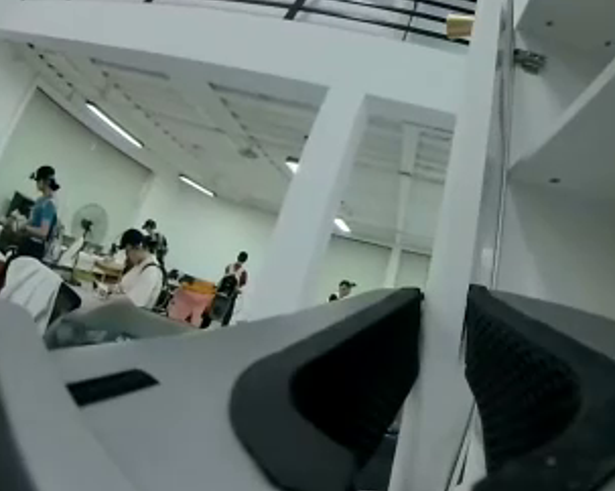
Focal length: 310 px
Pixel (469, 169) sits 0.1 metres from the camera.
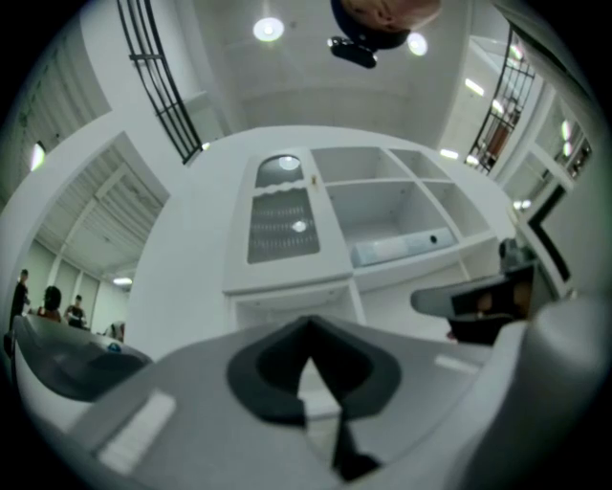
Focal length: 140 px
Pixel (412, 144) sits 1.2 metres from the camera.
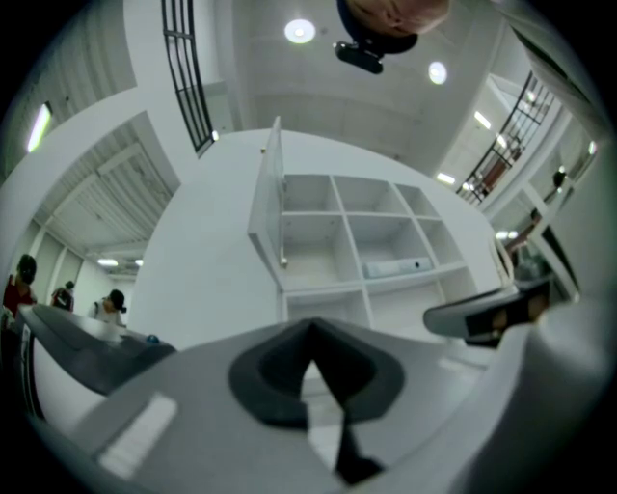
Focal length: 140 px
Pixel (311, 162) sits 1.3 metres from the camera.
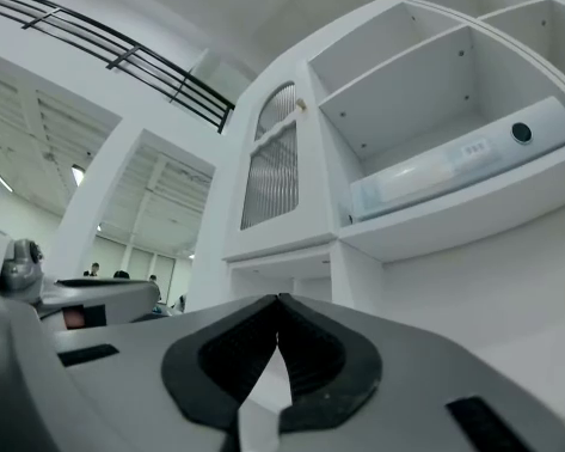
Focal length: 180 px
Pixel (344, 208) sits 0.3 metres from the camera.
